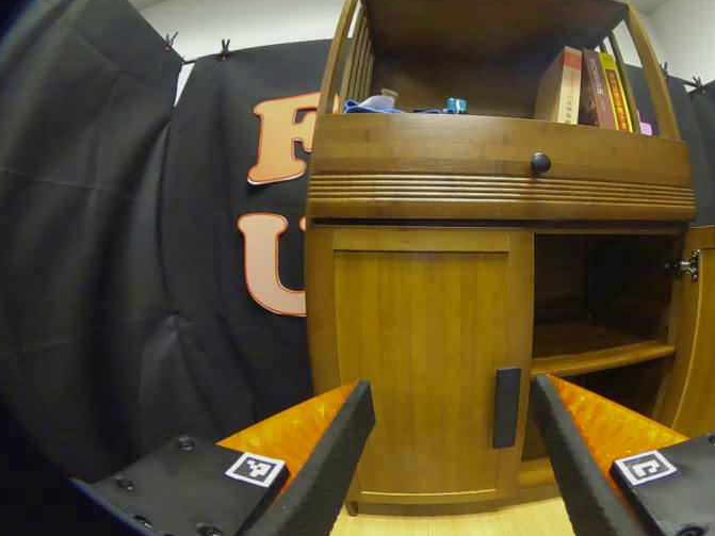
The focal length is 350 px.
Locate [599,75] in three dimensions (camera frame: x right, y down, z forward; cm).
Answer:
(48.3, -46.1, 46.9)

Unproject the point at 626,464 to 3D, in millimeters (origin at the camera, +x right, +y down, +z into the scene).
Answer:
(67, 68, 58)

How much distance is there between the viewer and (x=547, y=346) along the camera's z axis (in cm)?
52.1

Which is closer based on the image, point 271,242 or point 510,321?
point 510,321

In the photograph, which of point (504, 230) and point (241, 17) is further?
point (241, 17)

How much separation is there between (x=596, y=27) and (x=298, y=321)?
1.194 m

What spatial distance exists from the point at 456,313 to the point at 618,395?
496 mm

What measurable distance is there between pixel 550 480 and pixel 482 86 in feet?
3.383

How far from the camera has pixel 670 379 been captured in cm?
37.0

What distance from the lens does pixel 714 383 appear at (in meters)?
0.267

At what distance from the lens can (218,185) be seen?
1.007m

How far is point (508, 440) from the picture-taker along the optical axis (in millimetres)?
407

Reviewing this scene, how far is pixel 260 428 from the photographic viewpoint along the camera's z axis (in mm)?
114

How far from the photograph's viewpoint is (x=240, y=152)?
970mm

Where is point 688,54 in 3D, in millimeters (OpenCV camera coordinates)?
(1828, -1405, 855)

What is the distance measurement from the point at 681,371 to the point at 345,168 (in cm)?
64.0

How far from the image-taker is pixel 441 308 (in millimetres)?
417

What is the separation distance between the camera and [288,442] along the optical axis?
0.351ft

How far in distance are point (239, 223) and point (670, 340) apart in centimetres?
108.1

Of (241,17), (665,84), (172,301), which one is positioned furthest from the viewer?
(241,17)

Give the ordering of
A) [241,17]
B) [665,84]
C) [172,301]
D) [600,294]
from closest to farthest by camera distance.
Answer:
[665,84] → [600,294] → [172,301] → [241,17]

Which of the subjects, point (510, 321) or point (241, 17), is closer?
point (510, 321)

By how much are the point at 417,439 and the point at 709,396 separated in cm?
46.2
